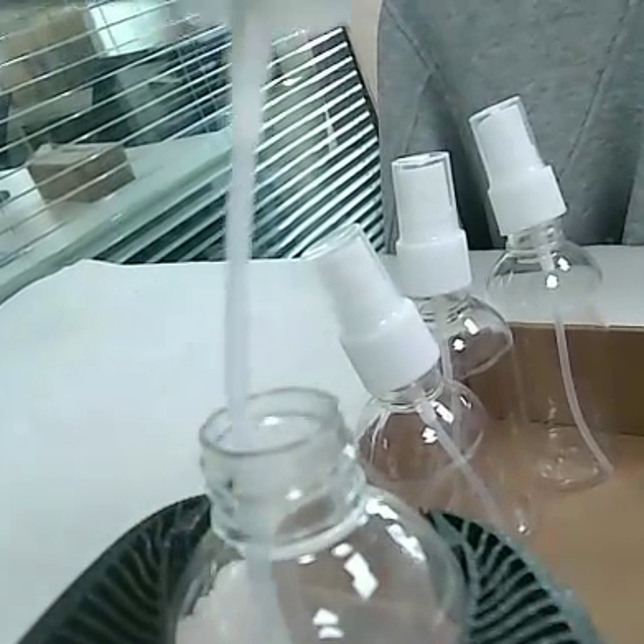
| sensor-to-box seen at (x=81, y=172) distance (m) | 0.920 |
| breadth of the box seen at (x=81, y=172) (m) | 0.072 |
